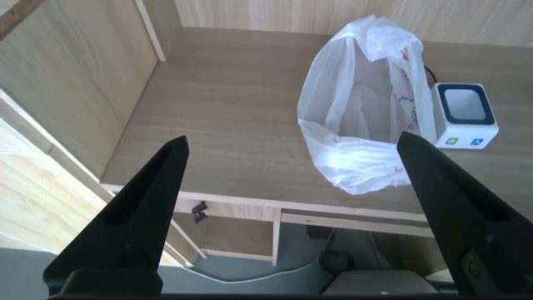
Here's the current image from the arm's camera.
In this photo, the way the drawer located at 246,212 must go, left or right, to reach the bag located at 365,102 is right.
The way the bag located at 365,102 must go, vertically in the frame, to land at the drawer located at 246,212 is down.
